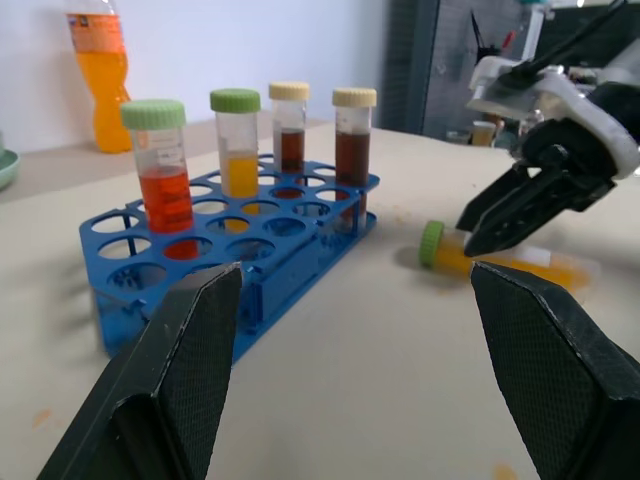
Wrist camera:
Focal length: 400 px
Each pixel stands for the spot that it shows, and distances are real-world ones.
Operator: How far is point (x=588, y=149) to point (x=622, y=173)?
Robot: 0.024 m
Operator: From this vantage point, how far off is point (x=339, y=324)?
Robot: 0.240 m
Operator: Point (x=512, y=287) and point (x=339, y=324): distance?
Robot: 0.164 m
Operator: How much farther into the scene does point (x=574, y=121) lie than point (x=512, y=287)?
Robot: 0.155 m
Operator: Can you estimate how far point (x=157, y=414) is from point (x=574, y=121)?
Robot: 0.274 m
